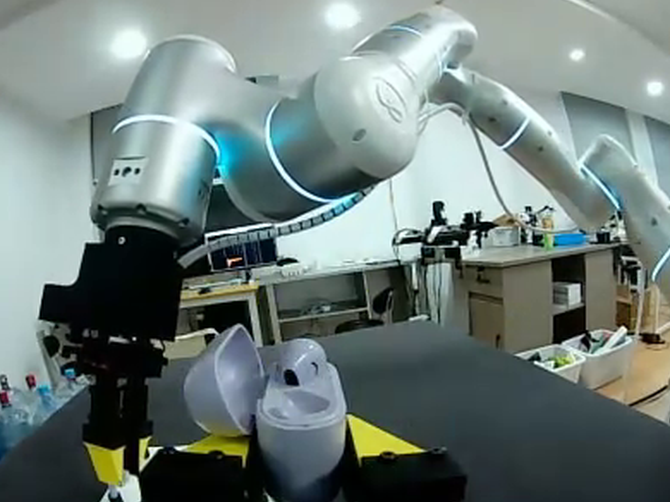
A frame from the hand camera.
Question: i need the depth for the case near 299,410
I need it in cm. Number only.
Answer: 9

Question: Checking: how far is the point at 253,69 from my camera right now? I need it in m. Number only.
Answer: 2.59

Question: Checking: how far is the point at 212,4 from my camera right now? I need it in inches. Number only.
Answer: 68

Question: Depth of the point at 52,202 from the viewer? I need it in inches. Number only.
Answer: 90

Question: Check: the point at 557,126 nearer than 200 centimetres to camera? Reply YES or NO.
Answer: NO

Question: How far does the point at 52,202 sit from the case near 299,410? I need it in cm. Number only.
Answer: 320

